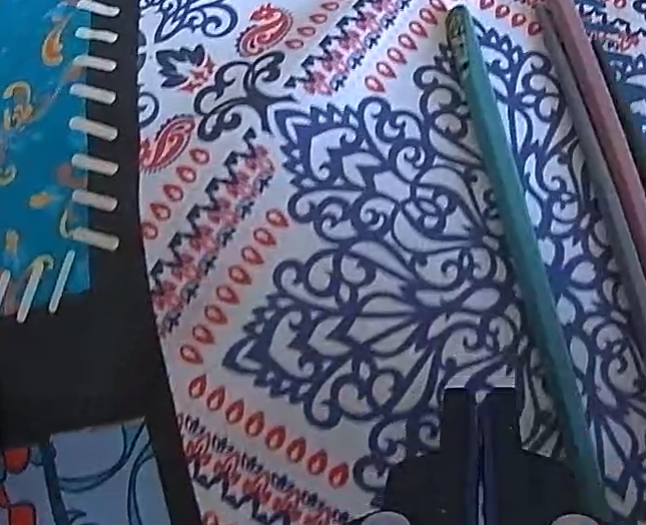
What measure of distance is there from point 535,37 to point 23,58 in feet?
0.482

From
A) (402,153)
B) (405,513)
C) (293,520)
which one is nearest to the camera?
(405,513)

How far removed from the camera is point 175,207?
0.141 metres

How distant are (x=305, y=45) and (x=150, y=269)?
2.62 inches

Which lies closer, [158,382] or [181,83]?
[158,382]

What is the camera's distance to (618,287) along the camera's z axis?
132 millimetres

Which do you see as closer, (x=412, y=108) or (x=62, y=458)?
(x=62, y=458)

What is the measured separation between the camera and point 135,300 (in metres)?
0.137

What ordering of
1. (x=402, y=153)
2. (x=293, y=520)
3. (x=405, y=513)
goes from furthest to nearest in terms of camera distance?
1. (x=402, y=153)
2. (x=293, y=520)
3. (x=405, y=513)

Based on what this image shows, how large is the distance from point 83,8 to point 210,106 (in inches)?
2.26

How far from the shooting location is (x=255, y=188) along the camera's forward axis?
5.59 inches

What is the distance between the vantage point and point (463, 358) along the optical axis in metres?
0.129

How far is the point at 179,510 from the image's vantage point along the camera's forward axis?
124 mm

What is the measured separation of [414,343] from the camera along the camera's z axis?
0.131 metres

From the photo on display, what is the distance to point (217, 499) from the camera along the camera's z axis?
0.124m

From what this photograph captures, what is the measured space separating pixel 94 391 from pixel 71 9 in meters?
0.108

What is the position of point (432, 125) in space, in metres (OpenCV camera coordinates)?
(0.026, -0.033, 0.146)

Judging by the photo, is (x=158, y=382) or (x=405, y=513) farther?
(x=158, y=382)

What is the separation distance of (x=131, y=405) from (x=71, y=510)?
29 millimetres

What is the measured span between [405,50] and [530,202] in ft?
0.168

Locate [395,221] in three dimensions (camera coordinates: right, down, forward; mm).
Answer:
(16, -9, 139)

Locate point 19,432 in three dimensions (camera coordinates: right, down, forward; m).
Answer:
(-0.074, 0.039, 0.130)

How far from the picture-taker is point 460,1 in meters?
0.155
